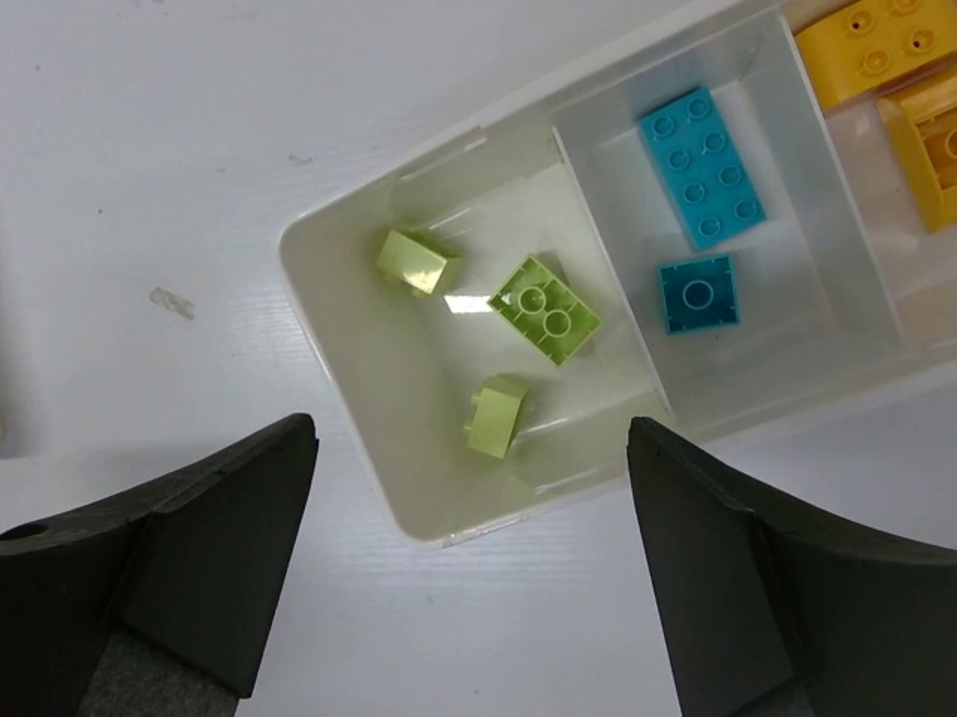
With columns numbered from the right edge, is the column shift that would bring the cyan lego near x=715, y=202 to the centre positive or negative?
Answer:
positive
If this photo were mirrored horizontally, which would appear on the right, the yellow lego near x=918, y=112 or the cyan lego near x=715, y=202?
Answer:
the cyan lego
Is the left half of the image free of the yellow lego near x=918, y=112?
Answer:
yes
